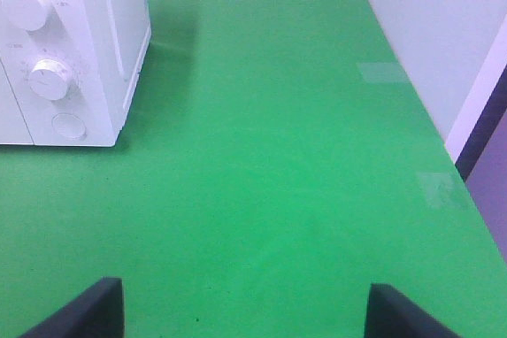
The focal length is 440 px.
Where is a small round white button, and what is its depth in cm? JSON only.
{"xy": [49, 77], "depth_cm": 42.9}
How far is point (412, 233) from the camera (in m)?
0.468
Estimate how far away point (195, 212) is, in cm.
47.4
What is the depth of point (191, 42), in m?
0.709
